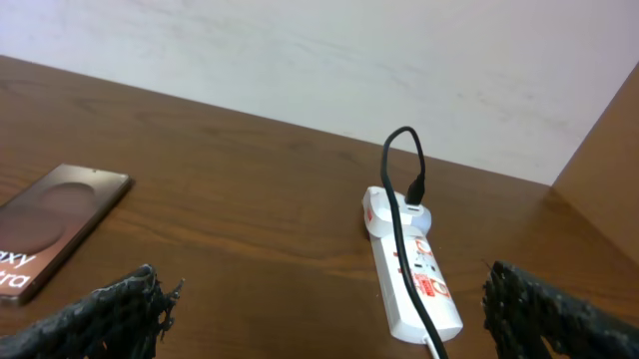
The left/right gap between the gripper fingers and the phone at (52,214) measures 23.6cm left.
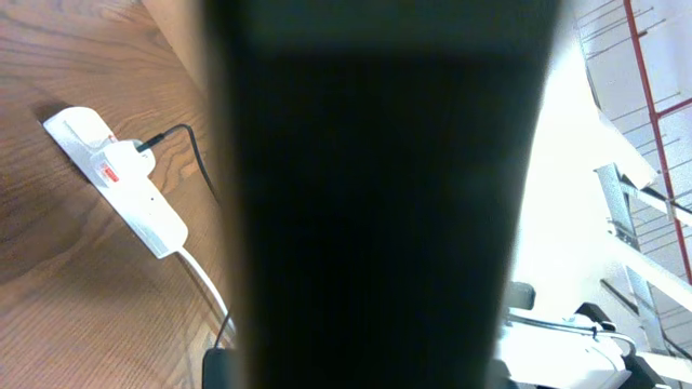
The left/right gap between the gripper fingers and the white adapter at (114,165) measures 26.4cm left.
